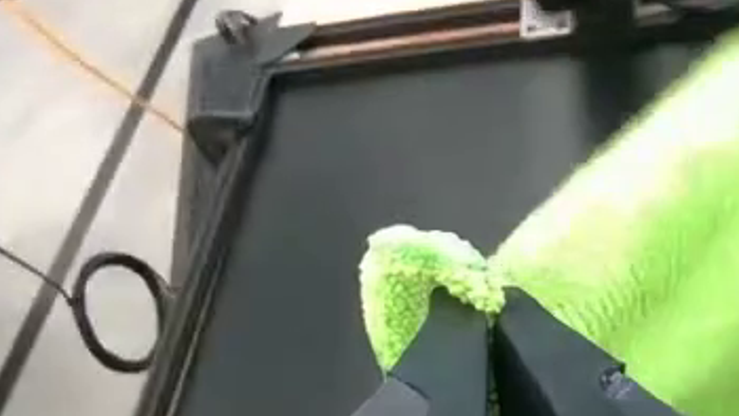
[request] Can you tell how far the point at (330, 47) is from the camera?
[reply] 74.5 centimeters
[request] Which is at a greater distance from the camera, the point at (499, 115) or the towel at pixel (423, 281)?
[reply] the point at (499, 115)
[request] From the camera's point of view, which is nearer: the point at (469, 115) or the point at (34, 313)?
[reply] the point at (469, 115)
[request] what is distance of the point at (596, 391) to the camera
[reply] 6.9 centimeters
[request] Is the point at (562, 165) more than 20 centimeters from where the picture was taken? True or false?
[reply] true
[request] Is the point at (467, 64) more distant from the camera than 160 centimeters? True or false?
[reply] false
